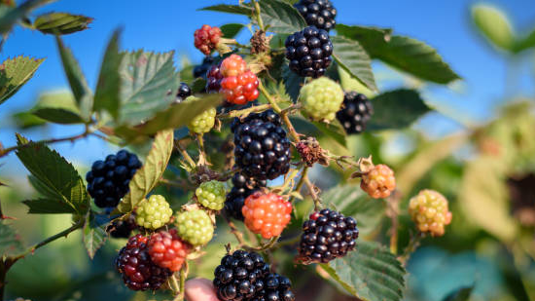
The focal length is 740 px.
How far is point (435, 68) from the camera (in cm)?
39.6
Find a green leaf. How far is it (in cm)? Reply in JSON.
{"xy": [172, 116], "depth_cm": 27.4}
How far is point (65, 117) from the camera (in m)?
0.293
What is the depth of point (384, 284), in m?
0.350
